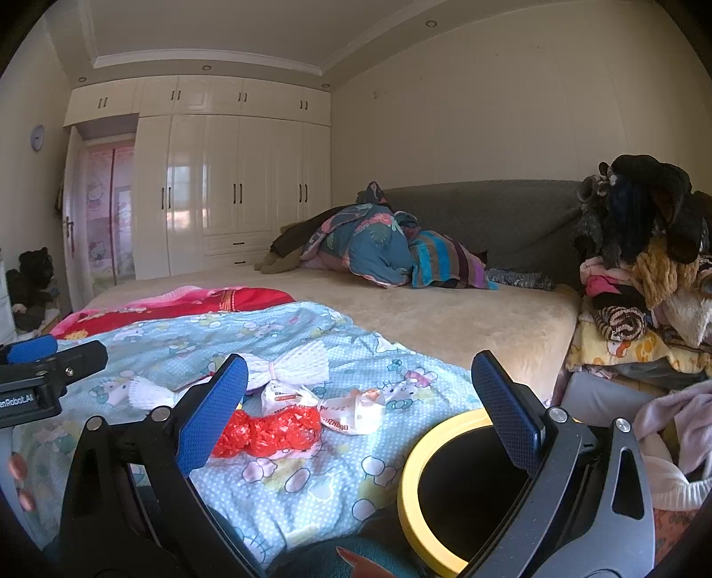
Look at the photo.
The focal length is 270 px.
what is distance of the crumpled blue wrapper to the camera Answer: no crumpled blue wrapper visible
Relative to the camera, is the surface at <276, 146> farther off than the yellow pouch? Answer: no yellow pouch in this image
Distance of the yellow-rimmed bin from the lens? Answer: 0.218 m
